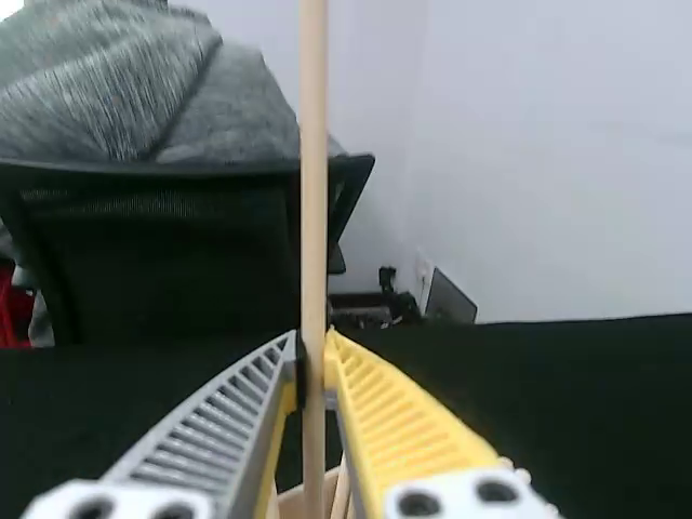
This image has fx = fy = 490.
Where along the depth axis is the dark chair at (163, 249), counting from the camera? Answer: Roughly 59.4 centimeters from the viewpoint.
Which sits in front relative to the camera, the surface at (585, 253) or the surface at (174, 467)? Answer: The closer one is the surface at (174, 467).
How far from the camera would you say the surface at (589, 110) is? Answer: I'd say 94.3 centimeters.
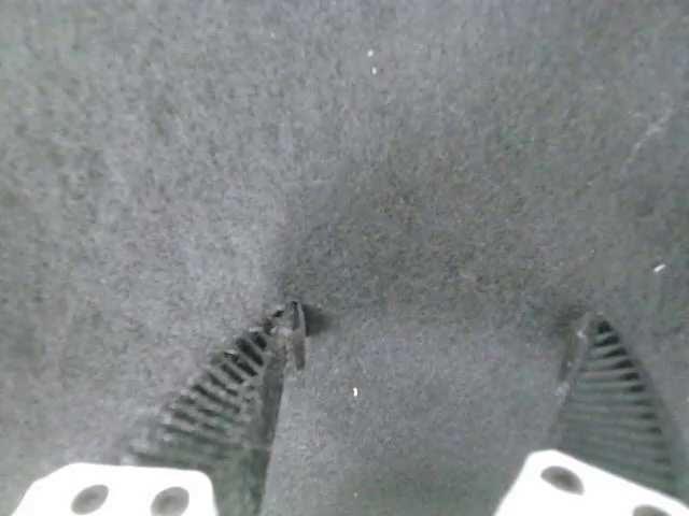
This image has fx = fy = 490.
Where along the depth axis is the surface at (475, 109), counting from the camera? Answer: Roughly 10.3 centimeters from the viewpoint.
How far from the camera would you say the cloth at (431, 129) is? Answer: I'd say 10.4 centimeters.
